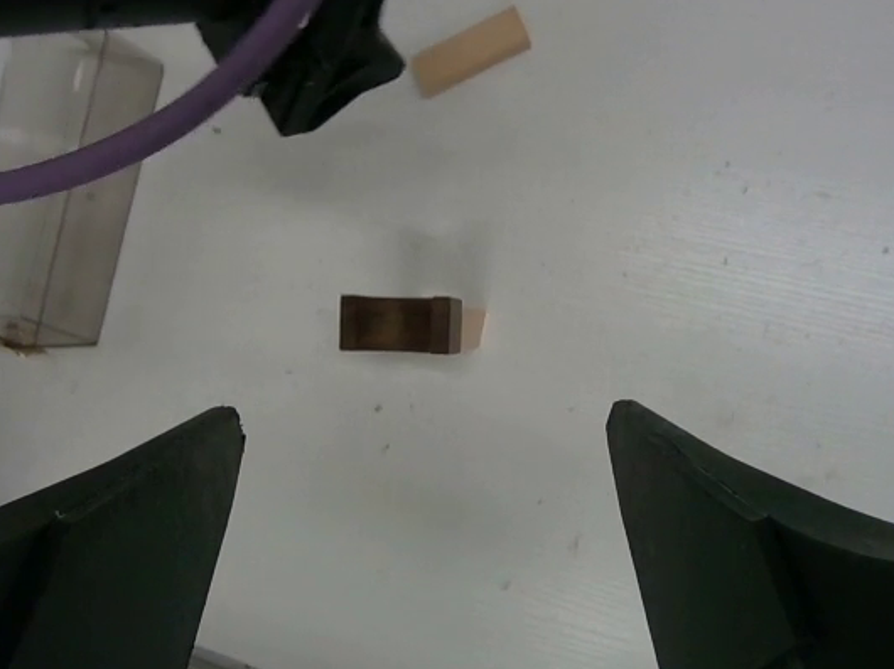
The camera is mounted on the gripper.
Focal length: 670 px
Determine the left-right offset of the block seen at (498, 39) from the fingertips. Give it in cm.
Right by 4.0 centimetres.

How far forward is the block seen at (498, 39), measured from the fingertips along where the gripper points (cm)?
33.4 centimetres.

